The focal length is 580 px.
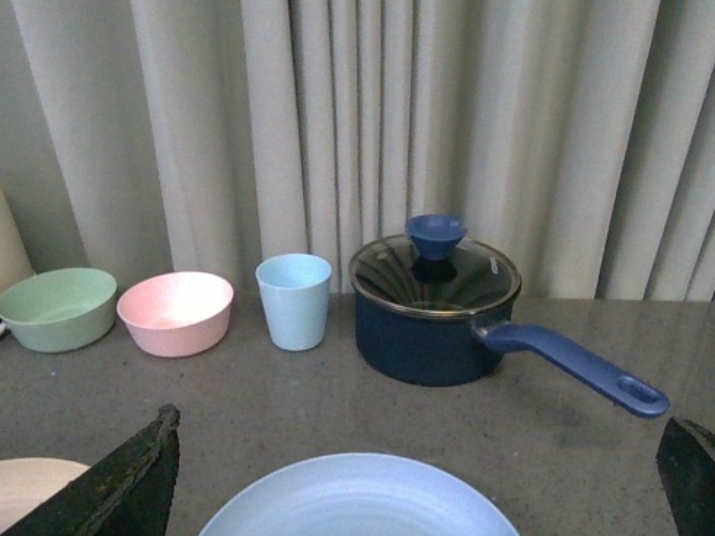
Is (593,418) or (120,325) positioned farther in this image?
(120,325)

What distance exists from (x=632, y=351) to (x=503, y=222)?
20.0cm

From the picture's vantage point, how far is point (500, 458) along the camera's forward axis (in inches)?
18.50

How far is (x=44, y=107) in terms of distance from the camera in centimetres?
60.3

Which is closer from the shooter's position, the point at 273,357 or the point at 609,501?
the point at 609,501

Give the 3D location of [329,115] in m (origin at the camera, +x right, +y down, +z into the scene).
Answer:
(-0.028, -0.156, 0.607)

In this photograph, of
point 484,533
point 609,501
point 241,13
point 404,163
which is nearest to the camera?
point 484,533

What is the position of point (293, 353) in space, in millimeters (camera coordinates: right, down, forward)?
(-67, 89, 603)

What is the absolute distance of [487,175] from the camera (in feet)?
2.152

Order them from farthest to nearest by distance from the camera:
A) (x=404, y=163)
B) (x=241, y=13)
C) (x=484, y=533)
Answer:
(x=404, y=163), (x=241, y=13), (x=484, y=533)

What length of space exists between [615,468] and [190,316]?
0.462 metres

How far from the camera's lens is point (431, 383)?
1.807ft

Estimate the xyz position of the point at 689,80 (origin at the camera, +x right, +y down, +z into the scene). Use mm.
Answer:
(325, -183, 571)

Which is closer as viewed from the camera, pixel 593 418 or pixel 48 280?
pixel 593 418

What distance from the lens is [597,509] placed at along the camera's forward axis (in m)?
0.422

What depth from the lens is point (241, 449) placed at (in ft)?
1.570

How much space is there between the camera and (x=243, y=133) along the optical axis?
0.644 m

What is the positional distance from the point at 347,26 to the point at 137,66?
235 mm

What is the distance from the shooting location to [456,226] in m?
0.566

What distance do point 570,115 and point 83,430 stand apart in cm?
58.2

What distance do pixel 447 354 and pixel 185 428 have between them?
0.243 m

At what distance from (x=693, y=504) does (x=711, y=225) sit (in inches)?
26.61

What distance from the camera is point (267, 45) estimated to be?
56.8 cm
